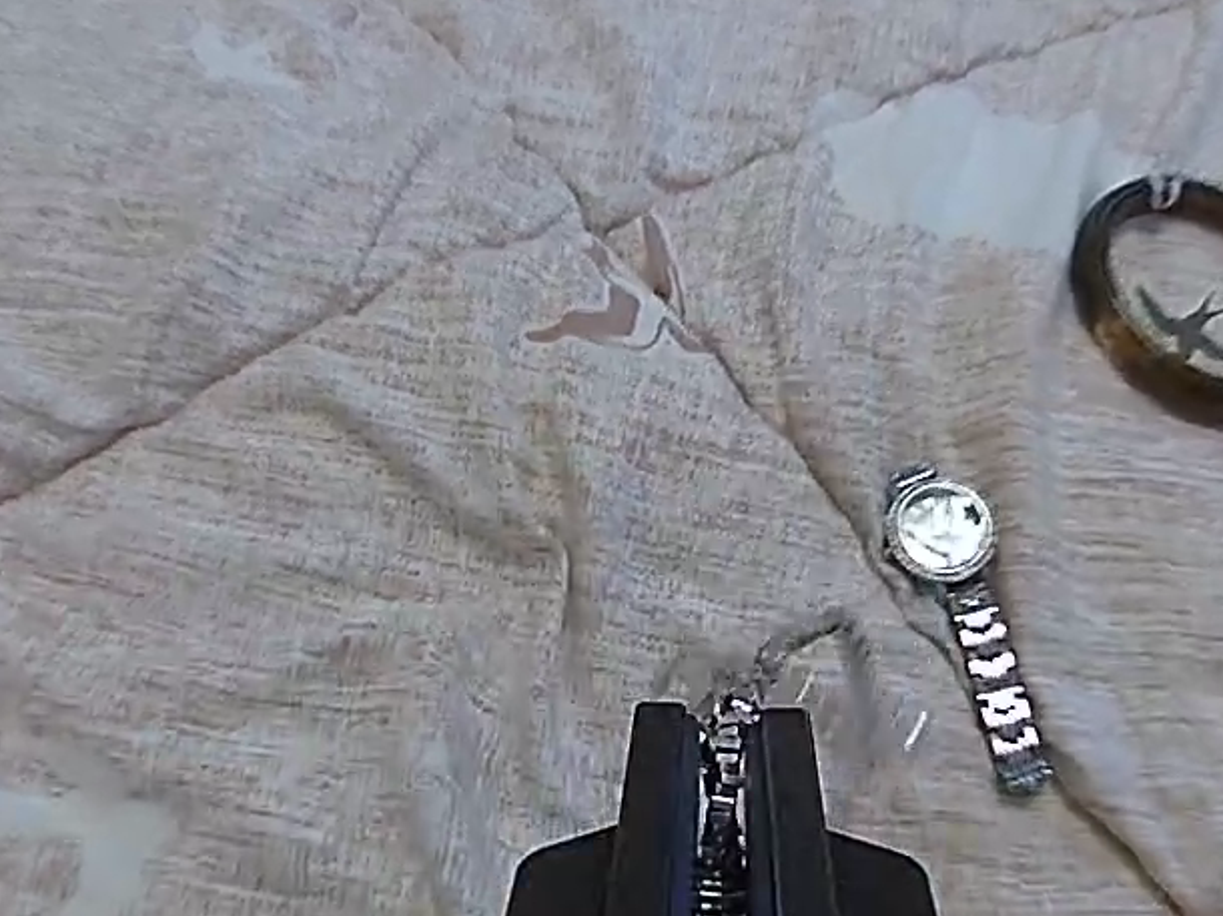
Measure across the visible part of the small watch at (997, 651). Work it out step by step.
Physical span ≈ 7.1 cm
Endpoints: (910, 469), (1052, 765)
Apparent span = √((1052 - 910)² + (765 - 469)²) = 328 px
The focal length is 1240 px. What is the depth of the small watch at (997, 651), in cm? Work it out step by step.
Depth = focal length · physical span / apparent span = 1240 · 7.1 / 328 = 26.8 cm
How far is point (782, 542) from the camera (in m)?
0.255
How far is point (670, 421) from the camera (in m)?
0.262
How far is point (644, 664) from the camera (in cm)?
23.7
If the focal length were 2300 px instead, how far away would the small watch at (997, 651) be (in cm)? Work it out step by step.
Depth = focal length · physical span / apparent span = 2300 · 7.1 / 328 = 49.8 cm
